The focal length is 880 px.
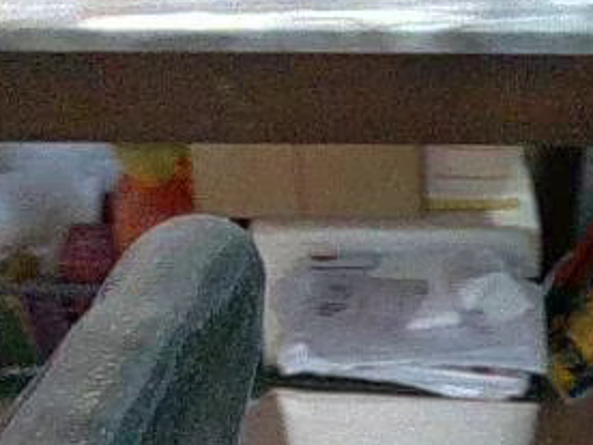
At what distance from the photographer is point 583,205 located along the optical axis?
1.138m

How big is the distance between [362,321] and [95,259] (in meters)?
0.425

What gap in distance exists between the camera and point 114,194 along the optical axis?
123.7cm

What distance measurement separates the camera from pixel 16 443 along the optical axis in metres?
0.067

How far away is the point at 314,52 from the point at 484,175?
2.058ft

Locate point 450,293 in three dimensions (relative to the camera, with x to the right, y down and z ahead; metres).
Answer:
(0.180, 0.083, 1.013)

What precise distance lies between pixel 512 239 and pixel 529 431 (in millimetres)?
237

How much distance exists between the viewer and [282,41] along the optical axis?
0.547m

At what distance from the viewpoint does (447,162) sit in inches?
44.45

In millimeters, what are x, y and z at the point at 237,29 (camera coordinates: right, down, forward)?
(-34, -118, 547)

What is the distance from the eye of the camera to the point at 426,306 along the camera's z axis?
1007mm

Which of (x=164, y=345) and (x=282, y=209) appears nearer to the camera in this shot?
(x=164, y=345)

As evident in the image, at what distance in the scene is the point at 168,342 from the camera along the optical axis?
0.077 meters

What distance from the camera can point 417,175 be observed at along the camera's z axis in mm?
1111

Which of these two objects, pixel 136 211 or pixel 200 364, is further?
pixel 136 211

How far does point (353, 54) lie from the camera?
555 millimetres

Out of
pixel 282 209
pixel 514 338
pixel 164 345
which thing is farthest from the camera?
pixel 282 209

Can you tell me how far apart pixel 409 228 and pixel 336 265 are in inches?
4.03

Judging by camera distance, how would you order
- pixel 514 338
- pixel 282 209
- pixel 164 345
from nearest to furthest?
pixel 164 345, pixel 514 338, pixel 282 209

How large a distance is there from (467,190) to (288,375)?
0.353 m

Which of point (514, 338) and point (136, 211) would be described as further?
point (136, 211)

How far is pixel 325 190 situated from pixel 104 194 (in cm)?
38.0

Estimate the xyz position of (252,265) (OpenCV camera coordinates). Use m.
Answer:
(-0.005, 0.005, 0.100)
